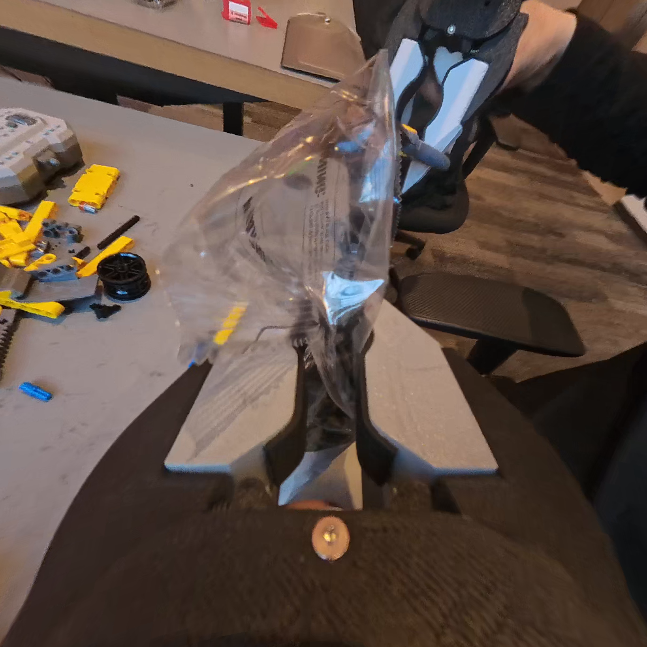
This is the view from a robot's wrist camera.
What's the depth of point (395,441) in this frame? Measure in millimeters. 68 mm
What depth does the camera see point (377,465) at? Measure in millimeters. 73 mm
Compare point (305,291) with point (81,367): which one is closer to the camera? Point (305,291)
I want the one farther from the camera, point (435,296) or point (25,489). Point (435,296)
